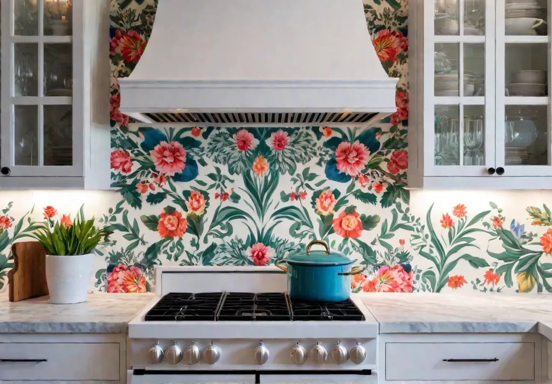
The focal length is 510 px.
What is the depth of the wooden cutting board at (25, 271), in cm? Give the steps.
Endpoints: (27, 241), (27, 299)
Real span ≈ 24.6 cm
Apparent span = 299 - 241 = 58 px
Depth = focal length · real span / apparent span = 510 · 24.6 / 58 = 216.3 cm
